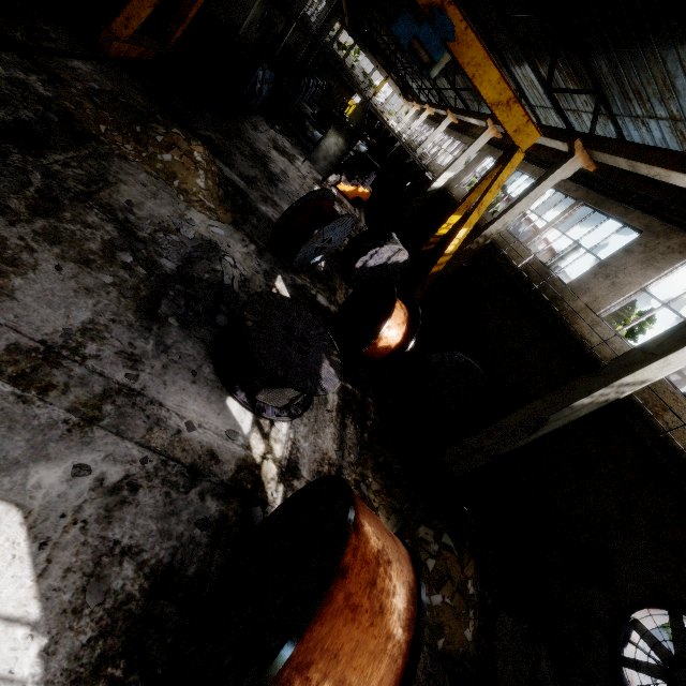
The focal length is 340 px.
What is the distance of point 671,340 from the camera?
5.89 metres

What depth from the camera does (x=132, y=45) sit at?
920 centimetres

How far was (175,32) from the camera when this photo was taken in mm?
10359

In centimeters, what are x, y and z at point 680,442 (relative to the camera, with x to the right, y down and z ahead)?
(733, 216, 746)

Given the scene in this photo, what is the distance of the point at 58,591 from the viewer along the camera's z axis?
9.12ft

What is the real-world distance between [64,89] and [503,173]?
11.4 metres

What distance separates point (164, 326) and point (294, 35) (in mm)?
49112

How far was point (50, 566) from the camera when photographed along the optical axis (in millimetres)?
2832

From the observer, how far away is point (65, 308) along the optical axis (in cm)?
423

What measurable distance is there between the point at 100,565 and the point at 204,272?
14.8ft

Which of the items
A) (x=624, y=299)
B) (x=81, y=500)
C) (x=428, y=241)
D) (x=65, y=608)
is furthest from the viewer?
(x=428, y=241)

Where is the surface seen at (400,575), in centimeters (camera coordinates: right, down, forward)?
(44, 179, 265)

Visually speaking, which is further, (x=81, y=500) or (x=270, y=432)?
(x=270, y=432)

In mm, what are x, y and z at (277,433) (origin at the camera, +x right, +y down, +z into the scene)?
(-1038, 1427, 5402)

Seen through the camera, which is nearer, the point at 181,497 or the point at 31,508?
the point at 31,508

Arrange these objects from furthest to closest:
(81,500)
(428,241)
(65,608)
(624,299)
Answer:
1. (428,241)
2. (624,299)
3. (81,500)
4. (65,608)

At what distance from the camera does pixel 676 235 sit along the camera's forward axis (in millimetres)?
10219

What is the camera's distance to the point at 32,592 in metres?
2.68

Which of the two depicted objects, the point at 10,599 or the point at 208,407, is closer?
the point at 10,599

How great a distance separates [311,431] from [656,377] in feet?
20.3

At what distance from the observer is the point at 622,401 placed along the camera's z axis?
6.55 metres

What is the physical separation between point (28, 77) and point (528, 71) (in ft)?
59.4

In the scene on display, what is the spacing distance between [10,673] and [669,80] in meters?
15.5
